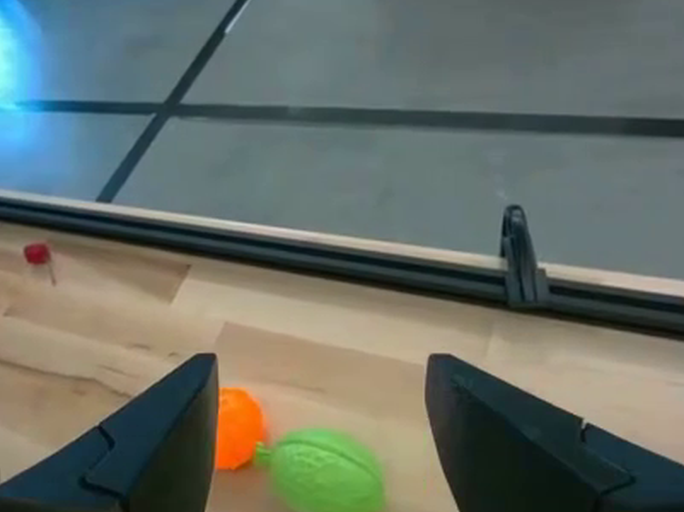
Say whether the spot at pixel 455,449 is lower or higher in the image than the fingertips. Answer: lower
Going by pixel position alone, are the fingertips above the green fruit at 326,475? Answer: yes
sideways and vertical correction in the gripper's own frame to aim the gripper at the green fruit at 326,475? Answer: right: 12 millimeters, then down: 150 millimeters
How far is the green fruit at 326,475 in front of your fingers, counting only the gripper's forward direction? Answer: ~153 millimeters
